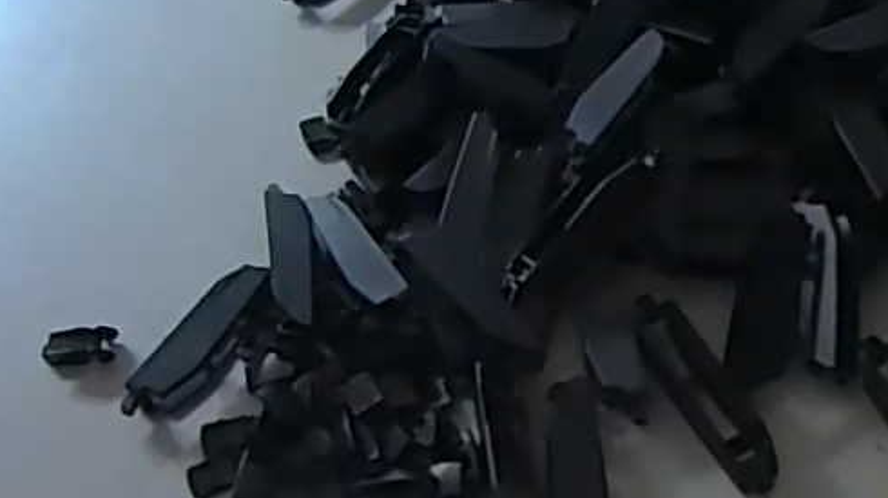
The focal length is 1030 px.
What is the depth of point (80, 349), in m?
0.401
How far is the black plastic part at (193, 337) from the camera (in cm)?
39.2
